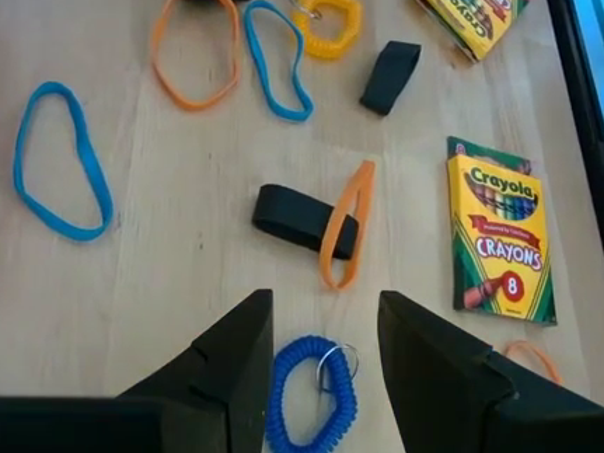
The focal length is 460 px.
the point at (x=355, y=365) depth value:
227 millimeters.
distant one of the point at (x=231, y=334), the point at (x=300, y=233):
The point at (x=300, y=233).
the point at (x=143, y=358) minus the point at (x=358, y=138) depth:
-85 millimeters.
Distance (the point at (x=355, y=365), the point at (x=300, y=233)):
71 millimeters.
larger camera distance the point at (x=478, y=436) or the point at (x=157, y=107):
The point at (x=157, y=107).
